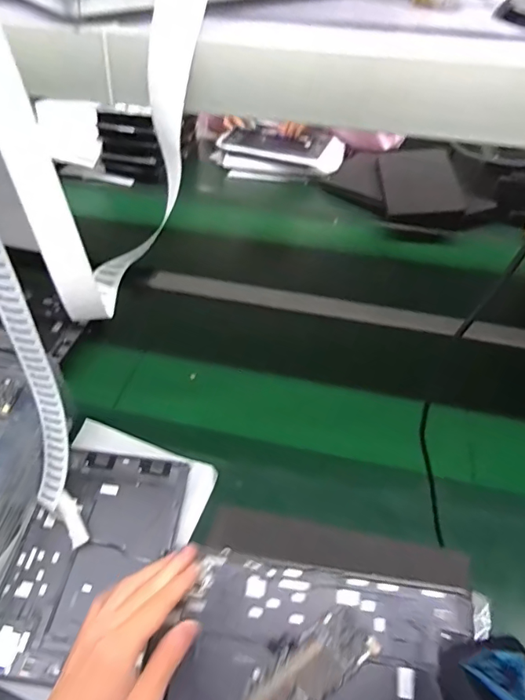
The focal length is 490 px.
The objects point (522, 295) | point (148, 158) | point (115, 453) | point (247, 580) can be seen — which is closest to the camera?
point (247, 580)

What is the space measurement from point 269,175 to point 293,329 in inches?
16.75

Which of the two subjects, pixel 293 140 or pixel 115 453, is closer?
pixel 115 453

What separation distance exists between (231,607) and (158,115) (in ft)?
1.342

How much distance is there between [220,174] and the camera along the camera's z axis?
4.176 feet

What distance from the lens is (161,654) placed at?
34.9 centimetres

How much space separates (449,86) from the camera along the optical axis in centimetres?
34.0

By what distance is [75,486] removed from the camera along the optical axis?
586mm

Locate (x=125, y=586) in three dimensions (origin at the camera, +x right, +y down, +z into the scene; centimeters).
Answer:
(-11.1, 19.1, 38.2)

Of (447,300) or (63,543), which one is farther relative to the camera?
(447,300)

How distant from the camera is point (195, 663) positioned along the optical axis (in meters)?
0.389

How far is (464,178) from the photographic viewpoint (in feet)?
3.535

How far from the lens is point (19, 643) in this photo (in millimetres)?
458

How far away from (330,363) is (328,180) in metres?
0.467

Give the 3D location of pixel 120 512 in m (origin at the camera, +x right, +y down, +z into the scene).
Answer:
(-0.169, 0.193, 0.566)

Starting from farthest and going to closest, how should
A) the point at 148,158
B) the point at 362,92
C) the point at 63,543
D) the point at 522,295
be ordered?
the point at 148,158 > the point at 522,295 > the point at 63,543 > the point at 362,92

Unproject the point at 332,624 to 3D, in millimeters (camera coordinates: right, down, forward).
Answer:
(58, 227, 395)

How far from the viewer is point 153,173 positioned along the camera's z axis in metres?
1.210

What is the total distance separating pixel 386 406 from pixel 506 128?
1.369 feet

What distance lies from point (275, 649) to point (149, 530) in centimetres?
21.9

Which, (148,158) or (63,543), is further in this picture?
(148,158)

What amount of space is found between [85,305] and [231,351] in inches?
25.57

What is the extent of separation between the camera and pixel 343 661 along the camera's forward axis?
1.254ft
